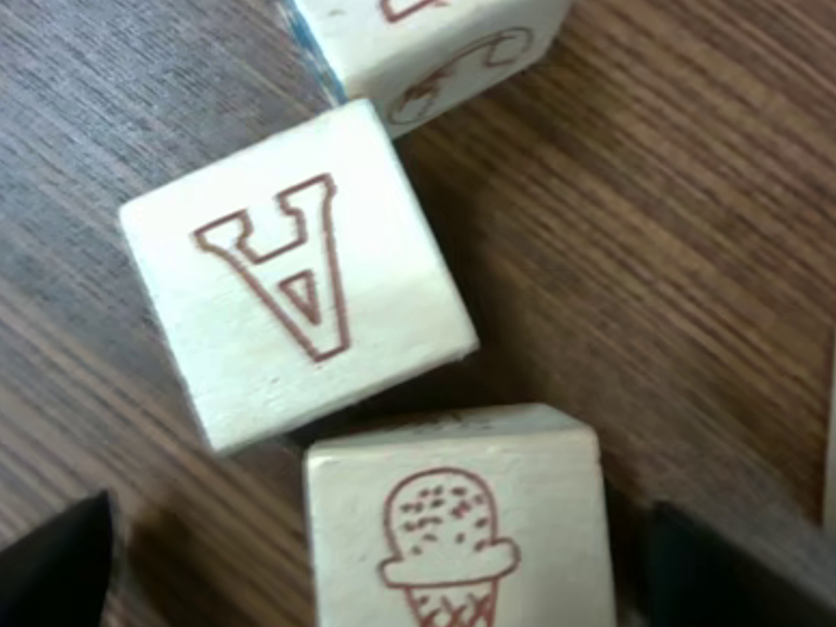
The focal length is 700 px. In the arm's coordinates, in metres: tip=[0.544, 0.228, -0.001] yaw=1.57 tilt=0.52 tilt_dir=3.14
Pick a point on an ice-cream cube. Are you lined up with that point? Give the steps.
Ice-cream cube: at (462, 537)
Where the gripper would land: (375, 534)
Error right in the image ≈ 0.008 m
Error up in the image ≈ 0.006 m
Image right, in the arm's axes = (cos(yaw), sin(yaw)) = (cos(1.57), sin(1.57)) = (0.001, 1.000)
Image up, in the arm's axes = (-sin(yaw), cos(yaw)) = (-1.000, 0.001)
Move = error right × image right + error up × image up = 0.008 × (0.001, 1.000) + 0.006 × (-1.000, 0.001) = (-0.006, 0.008) m
Goal = tip + move = (0.544, 0.228) + (-0.006, 0.008) = (0.538, 0.236) m
Distance to move = √((-0.006)² + 0.008²) = 0.010 m
Lined up (within 0.02 m)? 0.010 < 0.02, so yes
